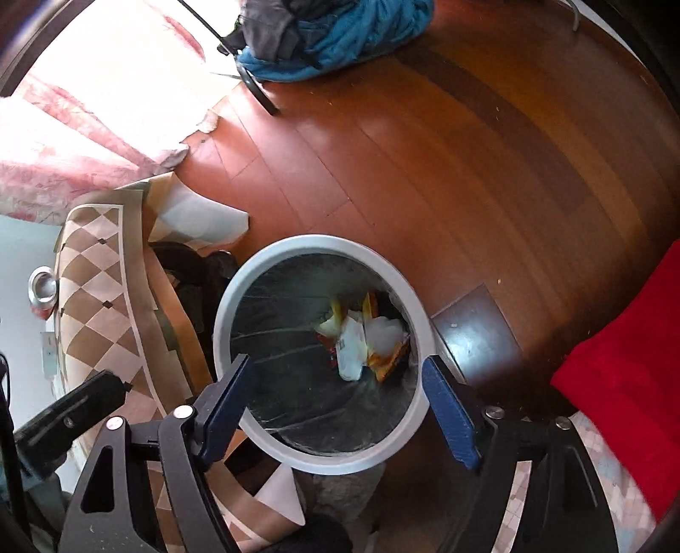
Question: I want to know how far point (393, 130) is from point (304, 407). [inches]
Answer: Best guess: 23.1 inches.

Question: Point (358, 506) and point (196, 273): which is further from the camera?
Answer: Point (196, 273) is the more distant one.

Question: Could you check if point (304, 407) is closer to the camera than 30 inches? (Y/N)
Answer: Y

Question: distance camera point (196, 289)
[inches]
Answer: 22.9 inches, roughly.

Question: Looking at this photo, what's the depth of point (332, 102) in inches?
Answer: The camera is 23.0 inches from point (332, 102).

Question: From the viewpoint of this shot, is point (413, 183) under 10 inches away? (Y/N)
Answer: N

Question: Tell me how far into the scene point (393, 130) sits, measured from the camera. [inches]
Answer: That's 20.4 inches.

